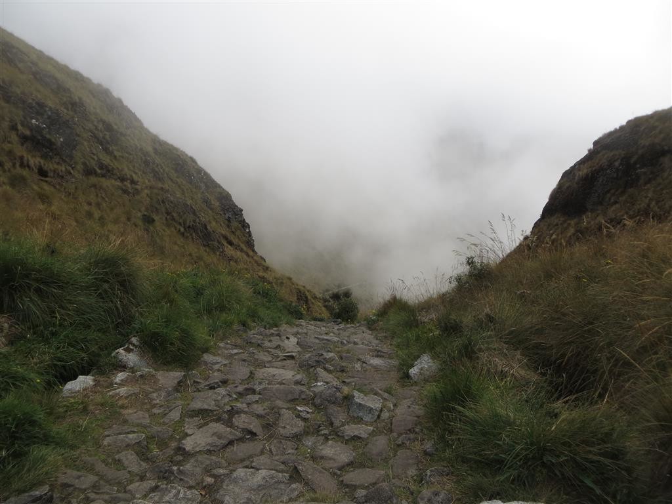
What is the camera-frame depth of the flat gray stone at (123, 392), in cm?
372.2
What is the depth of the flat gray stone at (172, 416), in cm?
347.1
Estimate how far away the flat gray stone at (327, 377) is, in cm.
468.8
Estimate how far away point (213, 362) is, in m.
5.031
